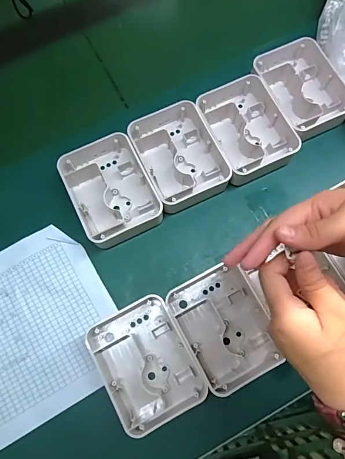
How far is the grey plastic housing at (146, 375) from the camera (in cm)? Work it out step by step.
Endpoints: (117, 312), (173, 418)
Actual size ~ 14.0 cm
Apparent size = sqrt((173 - 117)**2 + (418 - 312)**2) = 120 px
Focal length ~ 350 px
Distance from the camera = focal length * actual size / apparent size = 350 * 14.0 / 120 = 40.8 cm
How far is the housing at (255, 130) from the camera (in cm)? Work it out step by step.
Endpoints: (231, 81), (271, 171)
Actual size ~ 13.5 cm
Apparent size = sqrt((271 - 231)**2 + (171 - 81)**2) = 98 px
Distance from the camera = focal length * actual size / apparent size = 350 * 13.5 / 98 = 48.2 cm
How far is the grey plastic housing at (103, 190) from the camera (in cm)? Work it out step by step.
Endpoints: (90, 143), (132, 237)
Actual size ~ 13.6 cm
Apparent size = sqrt((132 - 90)**2 + (237 - 143)**2) = 103 px
Distance from the camera = focal length * actual size / apparent size = 350 * 13.6 / 103 = 46.2 cm
